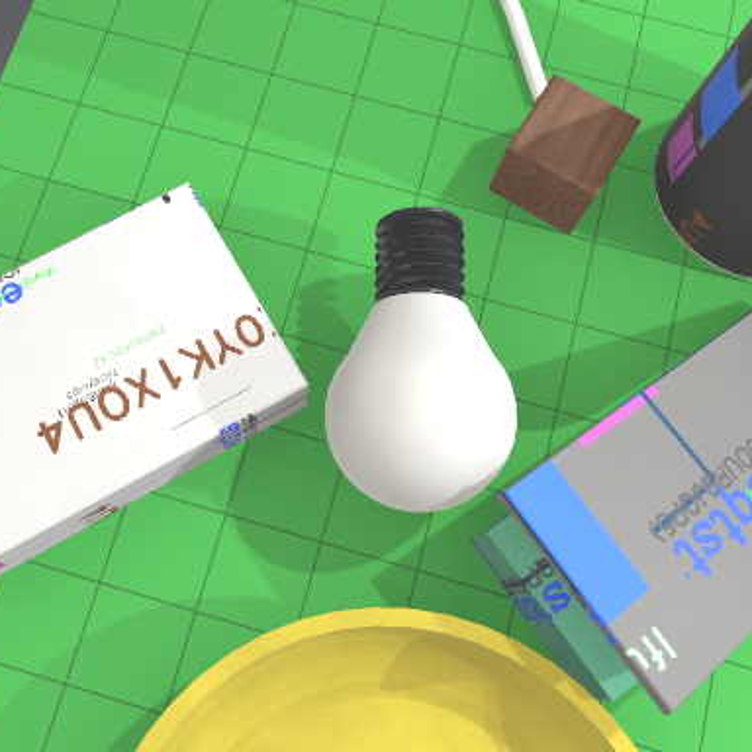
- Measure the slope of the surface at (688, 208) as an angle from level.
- 90 deg.
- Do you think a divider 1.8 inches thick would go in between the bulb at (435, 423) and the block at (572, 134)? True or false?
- False.
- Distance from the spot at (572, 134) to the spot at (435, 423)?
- 4.2 inches.
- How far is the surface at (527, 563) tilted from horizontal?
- 1 deg.
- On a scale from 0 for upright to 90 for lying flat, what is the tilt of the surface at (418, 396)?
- 81 deg.
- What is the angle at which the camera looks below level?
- 73 deg.
